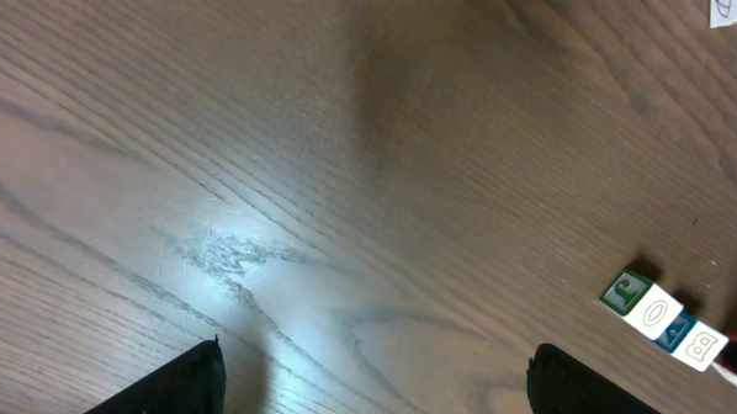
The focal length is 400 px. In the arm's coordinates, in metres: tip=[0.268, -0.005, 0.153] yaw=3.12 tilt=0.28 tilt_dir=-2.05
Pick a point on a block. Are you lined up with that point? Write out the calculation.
Block: pixel (639, 301)
Where the gripper would land: (343, 222)
Error right in the picture ~ 0.190 m
Error up in the picture ~ -0.048 m
Picture right, in the arm's axes = (cos(yaw), sin(yaw)) = (cos(3.12), sin(3.12)) = (-1.000, 0.022)
Picture up, in the arm's axes = (-sin(yaw), cos(yaw)) = (-0.022, -1.000)
Move = error right * picture right + error up * picture up = 0.190 * (-1.000, 0.022) + (-0.048) * (-0.022, -1.000) = (-0.189, 0.052) m
Target = tip + move = (0.268, -0.005) + (-0.189, 0.052) = (0.079, 0.047) m
Length of the move = sqrt((-0.189)**2 + 0.052**2) = 0.196 m
Lined up (within 0.02 m)? 0.196 >= 0.02, so no
